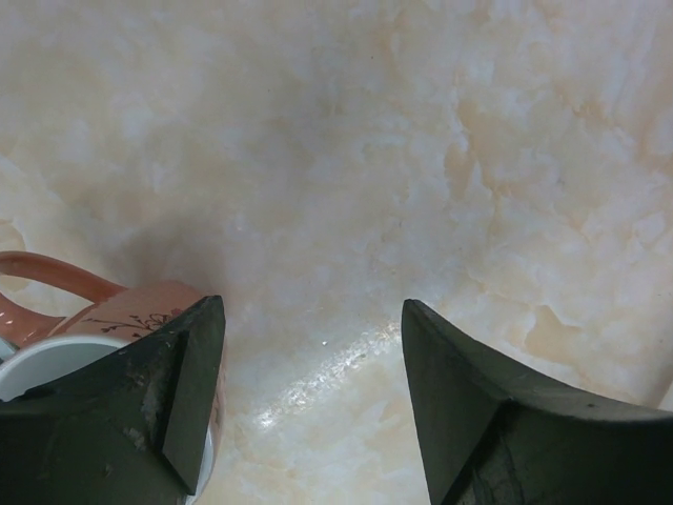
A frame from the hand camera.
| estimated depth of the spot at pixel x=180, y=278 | 0.24 m |
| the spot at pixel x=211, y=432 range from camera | 0.15 m |
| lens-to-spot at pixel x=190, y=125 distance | 0.22 m |
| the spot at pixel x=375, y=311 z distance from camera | 0.26 m |
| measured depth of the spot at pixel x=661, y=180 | 0.25 m |
